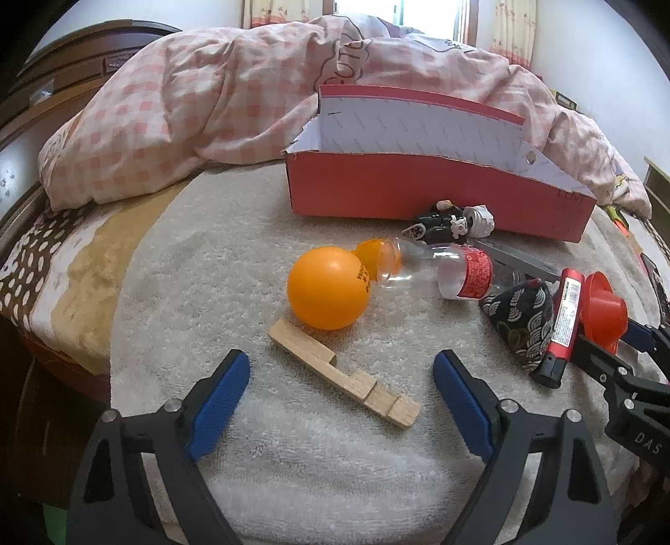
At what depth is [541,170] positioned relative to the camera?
0.22 metres

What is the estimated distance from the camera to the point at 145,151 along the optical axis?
0.716 feet

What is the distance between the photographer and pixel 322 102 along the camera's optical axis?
24.9 centimetres

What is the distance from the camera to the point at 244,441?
0.288 ft

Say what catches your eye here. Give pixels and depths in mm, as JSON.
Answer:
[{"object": "towel", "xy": [210, 273], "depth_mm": 152}, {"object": "wooden block", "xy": [341, 377], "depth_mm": 101}]

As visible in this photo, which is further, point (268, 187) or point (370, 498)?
point (268, 187)

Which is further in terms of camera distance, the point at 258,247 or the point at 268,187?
the point at 268,187

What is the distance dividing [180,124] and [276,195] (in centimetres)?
18.0

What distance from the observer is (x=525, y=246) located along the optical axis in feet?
0.60

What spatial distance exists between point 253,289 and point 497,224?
0.19 m

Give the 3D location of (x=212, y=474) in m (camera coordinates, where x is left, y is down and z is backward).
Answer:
(0.054, 0.081, -0.075)

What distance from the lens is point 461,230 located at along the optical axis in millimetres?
154

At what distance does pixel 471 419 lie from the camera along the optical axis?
70mm

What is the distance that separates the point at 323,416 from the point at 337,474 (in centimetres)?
2.7

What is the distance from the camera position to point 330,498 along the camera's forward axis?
0.239 feet

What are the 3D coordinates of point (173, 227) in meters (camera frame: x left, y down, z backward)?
(0.147, -0.048, -0.187)

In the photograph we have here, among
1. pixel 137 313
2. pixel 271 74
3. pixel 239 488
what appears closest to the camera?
pixel 239 488
